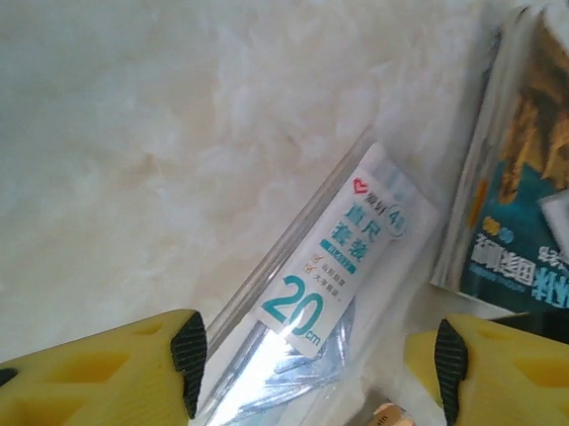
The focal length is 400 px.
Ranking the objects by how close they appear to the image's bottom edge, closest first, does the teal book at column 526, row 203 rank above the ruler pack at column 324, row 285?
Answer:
No.
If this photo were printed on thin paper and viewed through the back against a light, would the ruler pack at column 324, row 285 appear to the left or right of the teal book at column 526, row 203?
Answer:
Right.
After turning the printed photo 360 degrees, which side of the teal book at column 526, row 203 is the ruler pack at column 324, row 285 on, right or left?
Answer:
Left.
